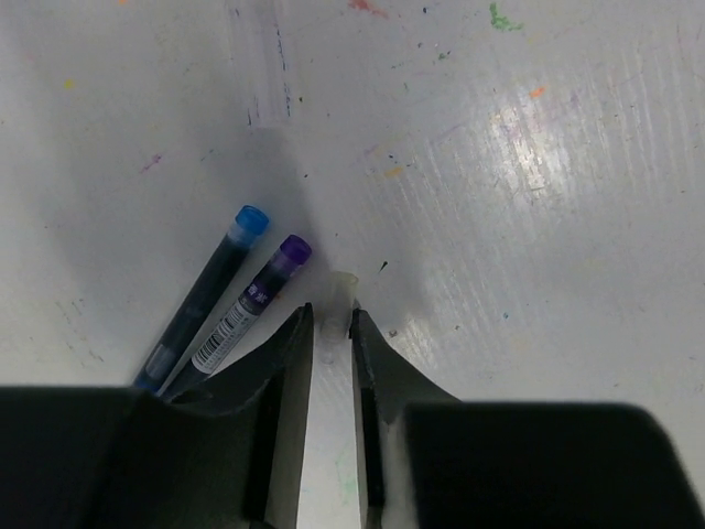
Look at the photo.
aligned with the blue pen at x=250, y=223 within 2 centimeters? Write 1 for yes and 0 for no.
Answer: 0
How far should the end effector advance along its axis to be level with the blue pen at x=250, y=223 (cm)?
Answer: 1.4
